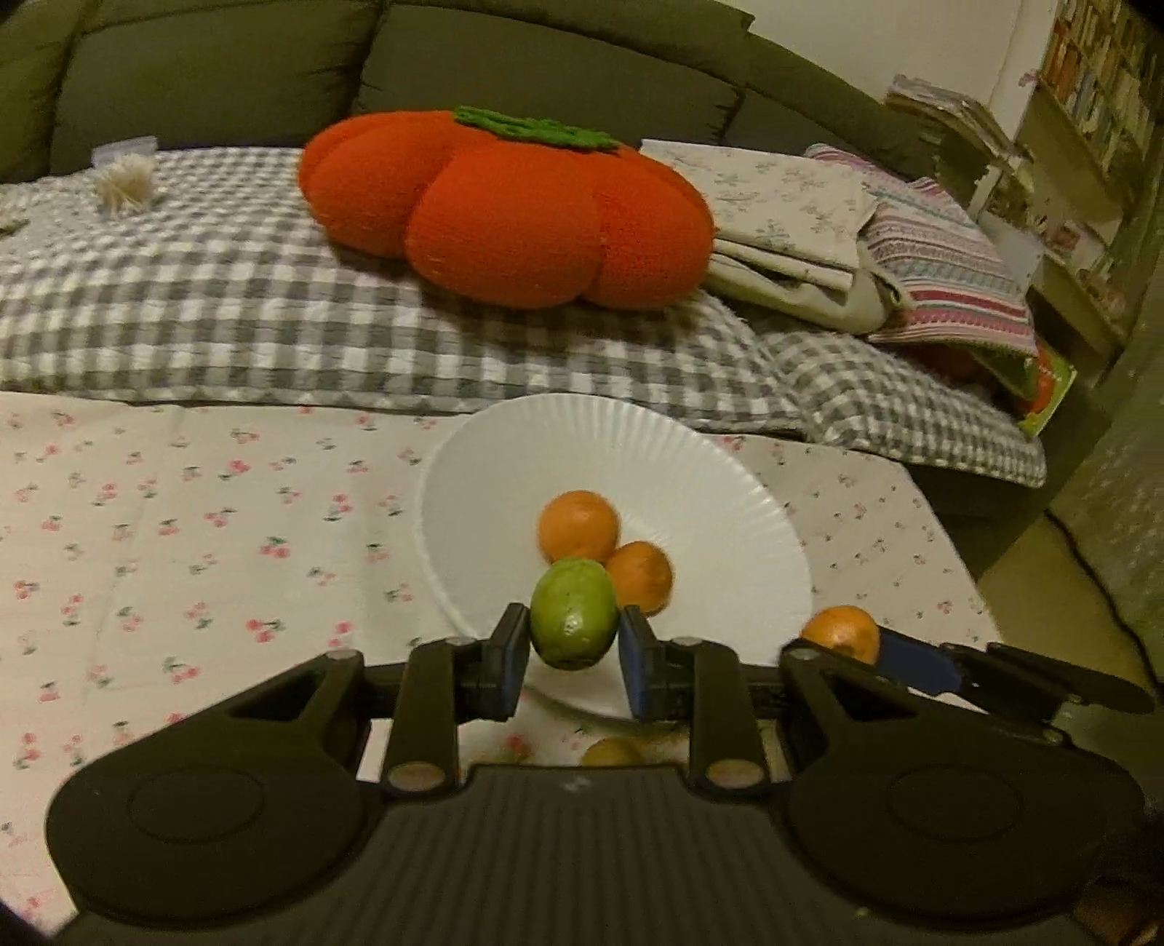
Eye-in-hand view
Prompt: Hey, can you tell me whether the cherry-print cloth located at 183,557 is closer to the camera or farther from it than the white plate located at 676,490?
Response: closer

Prompt: Determine whether the cherry-print cloth located at 183,557 must move left or right to become horizontally centred in the image.
Response: right

Prompt: Where the green fruit located at 572,609 is the reference, is the cherry-print cloth located at 183,557 right or left of it in the photo?
Response: left

Prompt: Does sliding the green fruit located at 572,609 across to the cherry-print cloth located at 183,557 bring it closer to the camera or take it farther from the camera?
Response: farther

Prompt: which way does the cherry-print cloth located at 183,557 need to move to get to the white plate located at 676,490? left or right?
Response: right

